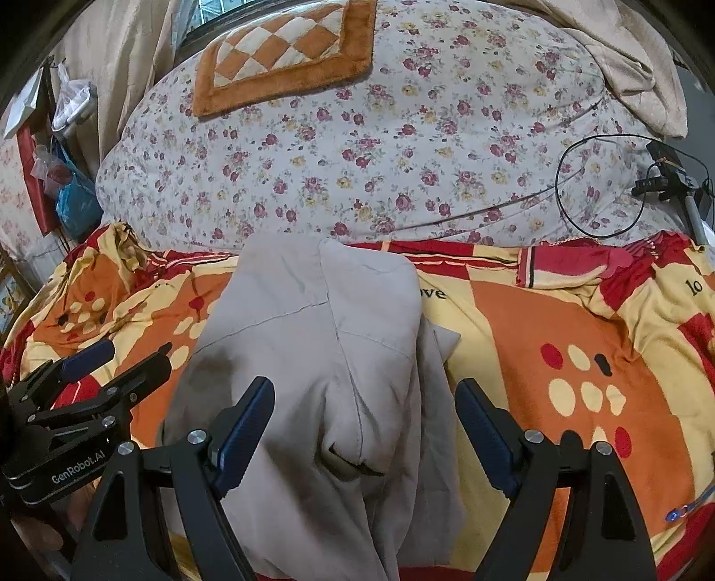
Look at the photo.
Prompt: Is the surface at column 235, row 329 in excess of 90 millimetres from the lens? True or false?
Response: true

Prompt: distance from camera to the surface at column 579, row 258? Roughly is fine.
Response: 314 millimetres

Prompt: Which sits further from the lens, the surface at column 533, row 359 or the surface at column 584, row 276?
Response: the surface at column 584, row 276

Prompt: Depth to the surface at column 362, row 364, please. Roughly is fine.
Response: 159 millimetres

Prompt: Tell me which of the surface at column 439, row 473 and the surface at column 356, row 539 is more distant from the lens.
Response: the surface at column 439, row 473

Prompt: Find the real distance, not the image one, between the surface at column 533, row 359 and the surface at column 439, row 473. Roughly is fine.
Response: 165 millimetres

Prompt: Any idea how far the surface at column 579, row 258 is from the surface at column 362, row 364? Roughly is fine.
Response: 377 millimetres

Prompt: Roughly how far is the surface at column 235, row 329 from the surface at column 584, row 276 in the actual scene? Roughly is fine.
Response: 430 millimetres

